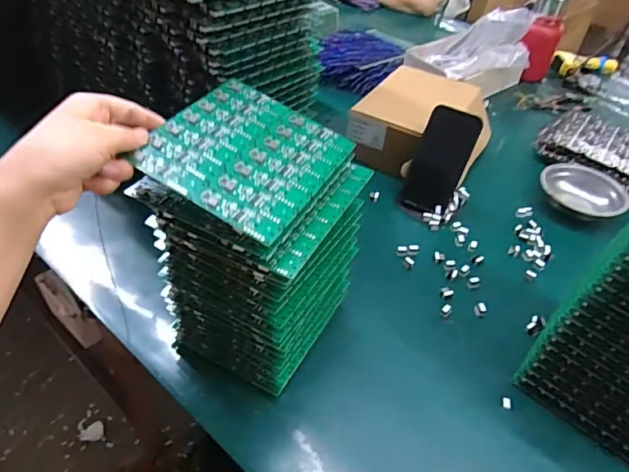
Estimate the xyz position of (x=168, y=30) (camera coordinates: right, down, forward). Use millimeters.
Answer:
(-162, -228, 526)

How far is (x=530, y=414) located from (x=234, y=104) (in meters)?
0.423

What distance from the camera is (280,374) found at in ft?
1.488

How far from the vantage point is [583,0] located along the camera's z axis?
229.3 centimetres

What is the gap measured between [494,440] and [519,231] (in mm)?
330

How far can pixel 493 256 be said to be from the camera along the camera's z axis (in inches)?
25.28

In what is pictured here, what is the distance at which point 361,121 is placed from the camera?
74.3 cm

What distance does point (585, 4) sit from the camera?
2302mm

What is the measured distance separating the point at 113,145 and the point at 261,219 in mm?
114

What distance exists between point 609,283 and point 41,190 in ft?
1.476

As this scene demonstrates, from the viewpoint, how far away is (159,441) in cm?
104.3

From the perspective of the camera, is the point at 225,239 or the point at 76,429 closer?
the point at 225,239

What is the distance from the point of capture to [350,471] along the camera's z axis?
427 millimetres

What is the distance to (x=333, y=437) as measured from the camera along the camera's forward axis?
0.447 meters

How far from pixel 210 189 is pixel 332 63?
2.225 feet

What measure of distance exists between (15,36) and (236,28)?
598 millimetres

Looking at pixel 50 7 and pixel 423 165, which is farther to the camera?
pixel 50 7

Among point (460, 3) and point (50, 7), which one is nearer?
point (50, 7)

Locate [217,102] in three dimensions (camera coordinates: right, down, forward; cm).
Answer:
(-8.7, -11.9, 42.3)

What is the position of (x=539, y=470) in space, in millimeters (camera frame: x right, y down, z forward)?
(210, 219, 436)

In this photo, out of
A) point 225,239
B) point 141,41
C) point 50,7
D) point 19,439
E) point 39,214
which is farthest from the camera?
point 19,439

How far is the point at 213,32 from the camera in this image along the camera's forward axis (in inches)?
18.69

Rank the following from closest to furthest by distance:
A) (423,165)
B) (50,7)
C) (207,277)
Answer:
(207,277)
(423,165)
(50,7)
